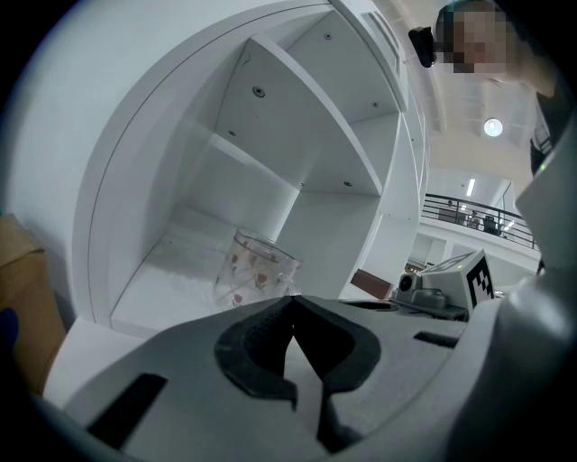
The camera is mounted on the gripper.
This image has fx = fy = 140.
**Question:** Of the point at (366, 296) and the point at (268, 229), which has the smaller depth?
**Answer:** point at (268, 229)

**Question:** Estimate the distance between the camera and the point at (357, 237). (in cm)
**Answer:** 20.9

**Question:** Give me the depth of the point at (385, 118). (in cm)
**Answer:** 23.2

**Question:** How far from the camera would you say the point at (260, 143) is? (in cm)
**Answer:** 21.5

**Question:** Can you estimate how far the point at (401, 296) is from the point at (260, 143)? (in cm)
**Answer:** 30.3

